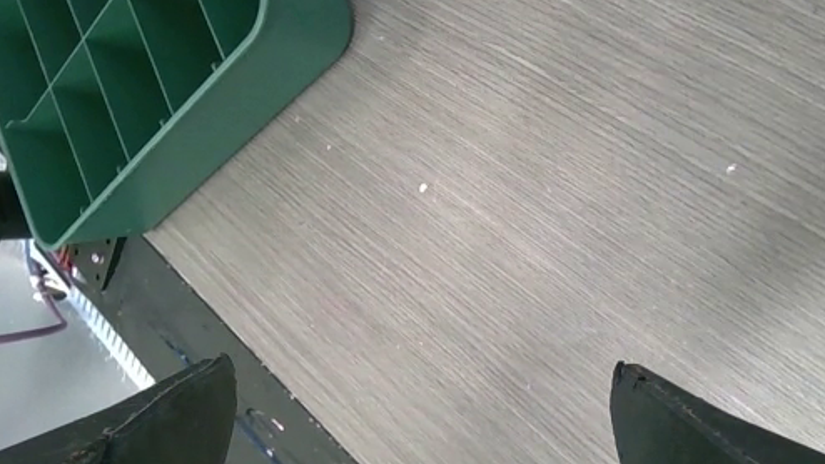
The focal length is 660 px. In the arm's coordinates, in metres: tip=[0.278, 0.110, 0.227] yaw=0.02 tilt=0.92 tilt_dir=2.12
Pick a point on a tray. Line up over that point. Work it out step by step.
Tray: pixel (129, 75)
Spot straight below the gripper: (656, 292)
Gap right in the picture ≈ -0.365 m
Gap up in the picture ≈ 0.136 m
Picture right, in the arm's axes = (cos(yaw), sin(yaw)) = (cos(0.02), sin(0.02)) = (1.000, 0.020)
Picture up, in the arm's axes = (-sin(yaw), cos(yaw)) = (-0.020, 1.000)
Move = gap right · picture right + gap up · picture up = -0.365 · (1.000, 0.020) + 0.136 · (-0.020, 1.000) = (-0.368, 0.129) m
Goal = tip + move = (0.278, 0.110) + (-0.368, 0.129) = (-0.090, 0.239) m
Distance to move = √((-0.368)² + 0.129²) = 0.390 m
Already lined up (within 0.02 m)? 0.390 ≥ 0.02, so no
